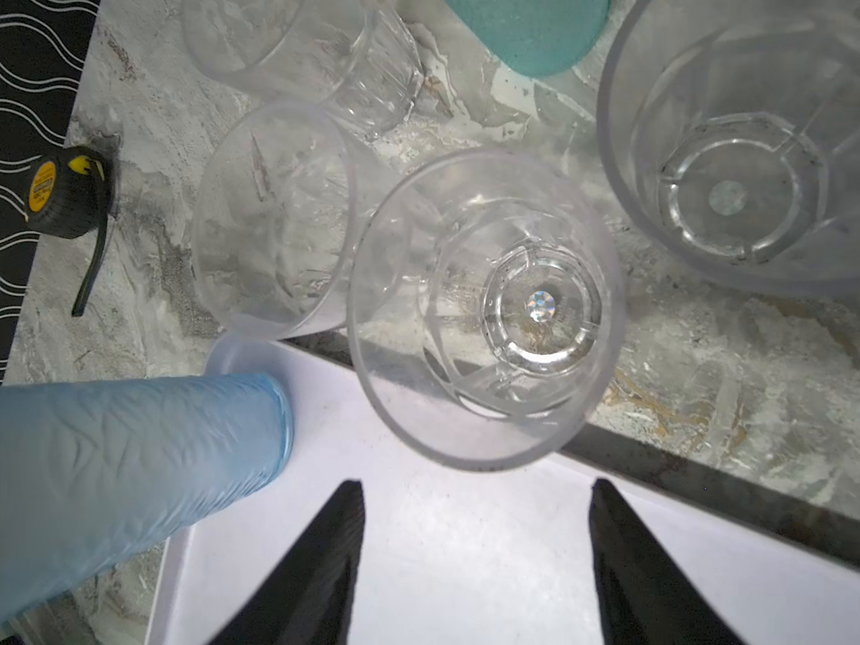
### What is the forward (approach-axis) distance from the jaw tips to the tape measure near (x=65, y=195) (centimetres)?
25.7cm

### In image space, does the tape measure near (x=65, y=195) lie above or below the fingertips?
Above

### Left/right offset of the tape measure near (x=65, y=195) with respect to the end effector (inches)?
Left 13.3in

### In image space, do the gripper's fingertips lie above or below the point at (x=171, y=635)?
Above

